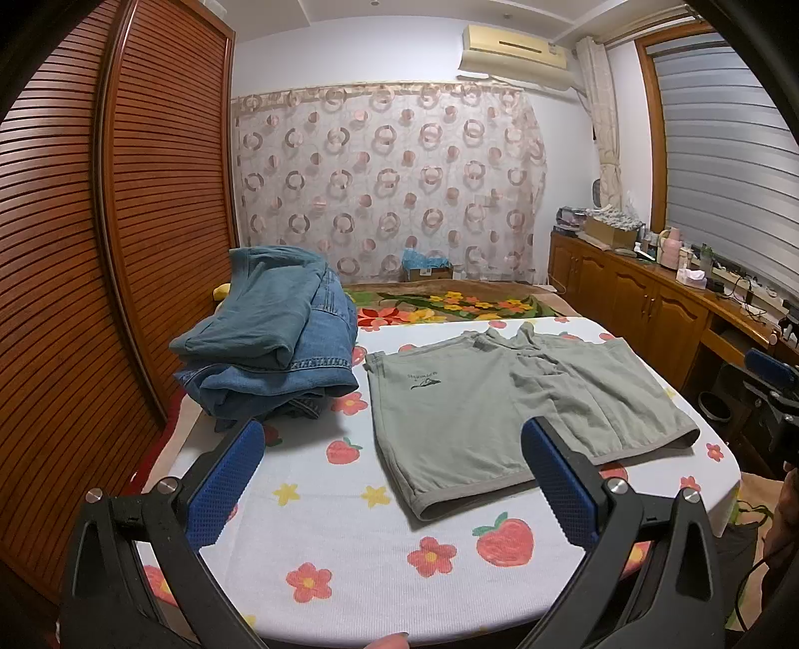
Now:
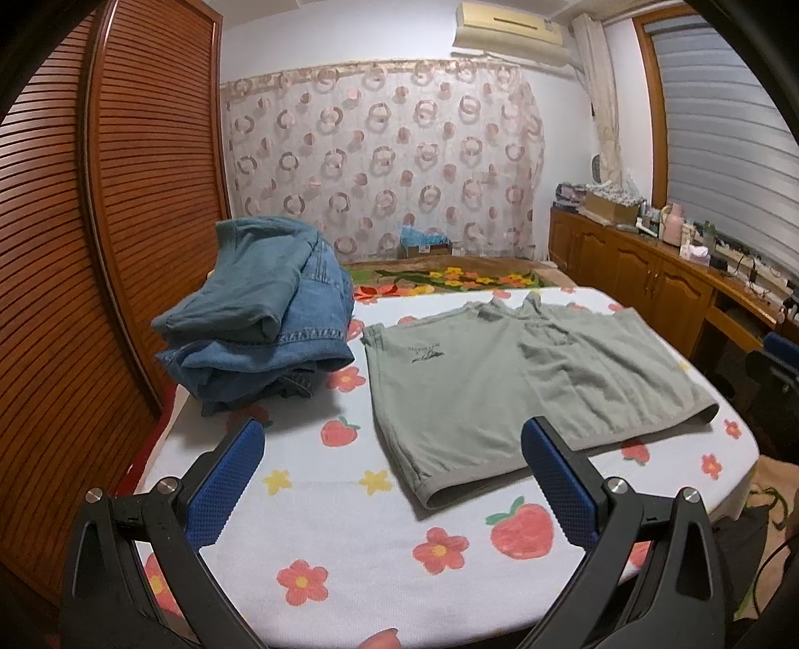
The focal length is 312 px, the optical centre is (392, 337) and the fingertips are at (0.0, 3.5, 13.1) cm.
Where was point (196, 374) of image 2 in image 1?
[214, 395]
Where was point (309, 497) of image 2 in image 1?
[316, 508]
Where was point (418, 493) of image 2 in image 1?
[413, 507]
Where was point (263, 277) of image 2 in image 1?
[276, 308]
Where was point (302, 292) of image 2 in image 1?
[312, 323]
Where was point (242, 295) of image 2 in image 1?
[257, 324]
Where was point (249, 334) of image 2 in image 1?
[264, 361]
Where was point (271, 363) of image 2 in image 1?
[283, 387]
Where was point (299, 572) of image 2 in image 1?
[306, 574]
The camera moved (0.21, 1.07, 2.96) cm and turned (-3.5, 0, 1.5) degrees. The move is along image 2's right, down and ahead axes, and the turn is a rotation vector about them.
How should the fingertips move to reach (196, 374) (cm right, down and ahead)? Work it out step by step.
In image 1: (214, 395)
Lens distortion: too large to triangulate
Estimated depth ≈ 23.4 cm
Right of the camera ≈ -17.3 cm
Down from the camera ≈ 3.3 cm
Offset = (right, down, depth) - fingertips = (-17.3, 3.3, 23.4) - (0.0, 3.5, 13.1) = (-17.3, -0.2, 10.3) cm
Between the fingers? no
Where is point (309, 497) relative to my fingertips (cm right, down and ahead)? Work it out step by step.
In image 1: (316, 508)
Lens distortion: noticeable, but triangulation still works here
Without the rotation = (316, 508) rotated by (3.5, 0, -1.5) degrees = (322, 486)
Parallax in x = 322 - 309 = 13 px
Pixels from centre = 322 - 392 = -70 px
Depth = (focal length * move right - pixels from centre * move ahead) / parallax = (312 * 0.21 - (-70) * 2.96) / 13 = (65.52 - (-207.2)) / 13 = 272.72 / 13 = 21.0 cm
Right of the camera ≈ -6.4 cm
Down from the camera ≈ 12.3 cm
Offset = (right, down, depth) - fingertips = (-6.4, 12.3, 21.0) - (0.0, 3.5, 13.1) = (-6.4, 8.8, 7.9) cm
Between the fingers? no
